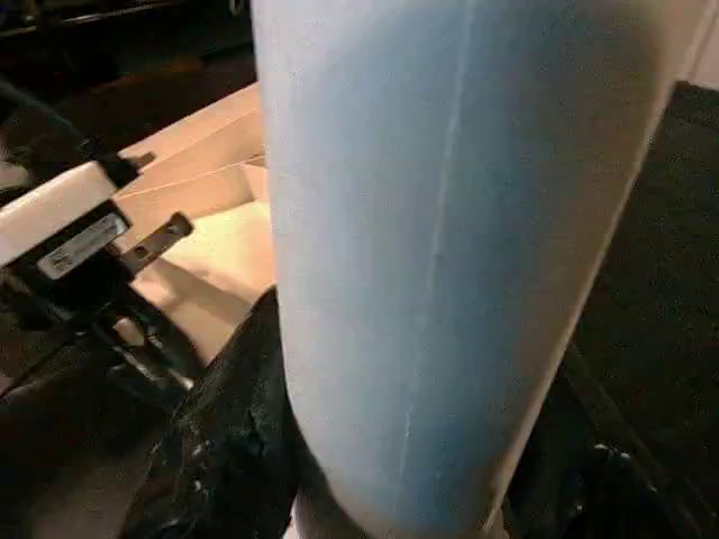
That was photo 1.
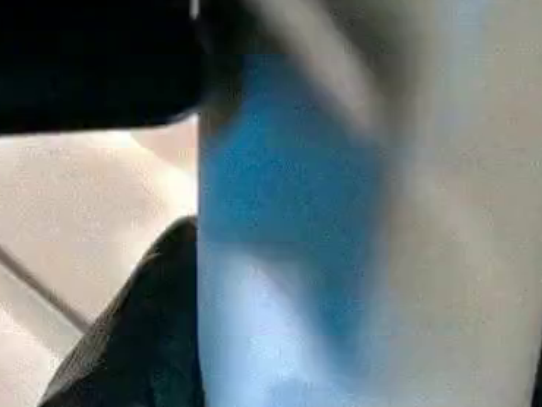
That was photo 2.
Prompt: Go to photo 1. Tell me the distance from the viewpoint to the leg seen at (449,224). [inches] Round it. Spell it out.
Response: two inches

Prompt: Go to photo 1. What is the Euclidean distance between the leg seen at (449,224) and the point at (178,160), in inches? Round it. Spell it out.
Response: sixteen inches

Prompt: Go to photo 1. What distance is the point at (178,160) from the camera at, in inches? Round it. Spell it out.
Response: sixteen inches

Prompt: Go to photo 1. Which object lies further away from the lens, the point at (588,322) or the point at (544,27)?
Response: the point at (588,322)

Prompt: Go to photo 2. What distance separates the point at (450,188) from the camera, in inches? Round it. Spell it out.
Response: two inches

